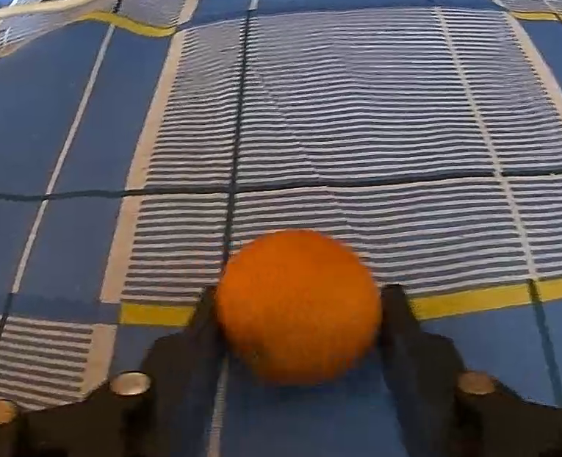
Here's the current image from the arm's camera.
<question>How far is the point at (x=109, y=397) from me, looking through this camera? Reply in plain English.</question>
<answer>The point at (x=109, y=397) sits 7.7 cm from the camera.</answer>
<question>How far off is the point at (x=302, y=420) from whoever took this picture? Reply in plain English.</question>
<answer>The point at (x=302, y=420) is at a depth of 10.7 cm.</answer>
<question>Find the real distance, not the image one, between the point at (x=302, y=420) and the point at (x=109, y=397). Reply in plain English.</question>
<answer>The point at (x=109, y=397) lies at a distance from the point at (x=302, y=420) of about 5.0 cm.</answer>
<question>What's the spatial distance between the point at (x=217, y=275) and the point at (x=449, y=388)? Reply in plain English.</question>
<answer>From the point at (x=217, y=275) to the point at (x=449, y=388) it is 7.6 cm.</answer>
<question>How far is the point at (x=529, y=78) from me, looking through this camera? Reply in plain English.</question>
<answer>Measured from the camera, the point at (x=529, y=78) is 16.7 cm away.</answer>
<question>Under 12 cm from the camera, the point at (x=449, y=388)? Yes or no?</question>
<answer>Yes.</answer>
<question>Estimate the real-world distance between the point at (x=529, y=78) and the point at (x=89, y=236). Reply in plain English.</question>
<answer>The distance from the point at (x=529, y=78) to the point at (x=89, y=236) is 18.9 cm.</answer>
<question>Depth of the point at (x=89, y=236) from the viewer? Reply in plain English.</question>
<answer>The depth of the point at (x=89, y=236) is 14.9 cm.</answer>
